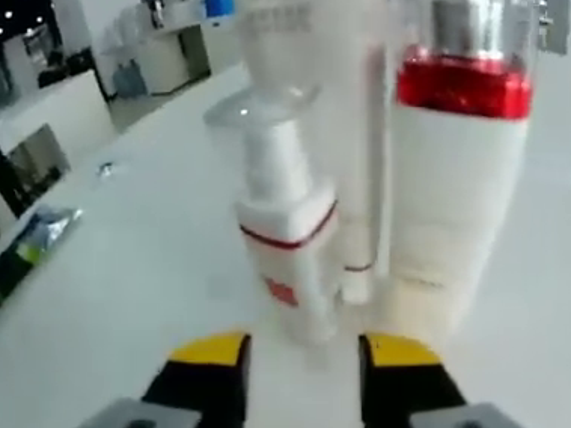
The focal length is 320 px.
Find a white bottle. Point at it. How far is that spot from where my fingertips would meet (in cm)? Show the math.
Where the fingertips would meet: at (327, 323), depth ≈ 12.8 cm
White bottle: at (285, 202), depth ≈ 9.5 cm
Forward = object depth - fingertip depth = 9.5 - 12.8 = -3.3 cm
Right of the fingertips ≈ -1.6 cm
Down from the fingertips ≈ -5.3 cm
Total distance = √(forward² + right² + down²) = √((-3.3)² + (-1.6)² + (-5.3)²) = 6.4 cm
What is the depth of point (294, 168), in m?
0.092
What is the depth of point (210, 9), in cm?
247.2
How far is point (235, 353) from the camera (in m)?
0.085
